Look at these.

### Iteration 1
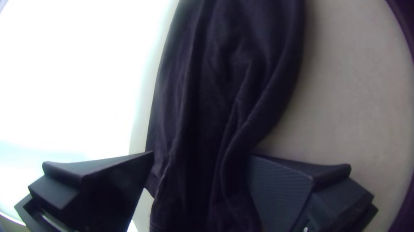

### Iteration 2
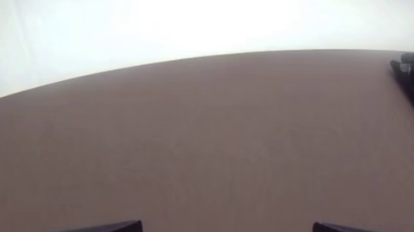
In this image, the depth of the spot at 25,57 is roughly 44 cm.
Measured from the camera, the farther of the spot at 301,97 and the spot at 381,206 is the spot at 301,97.
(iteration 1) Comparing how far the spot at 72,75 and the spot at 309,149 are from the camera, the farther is the spot at 72,75.
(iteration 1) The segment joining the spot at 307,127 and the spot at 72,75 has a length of 56 cm.
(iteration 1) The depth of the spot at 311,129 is 6 cm.
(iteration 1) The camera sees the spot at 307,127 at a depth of 6 cm.
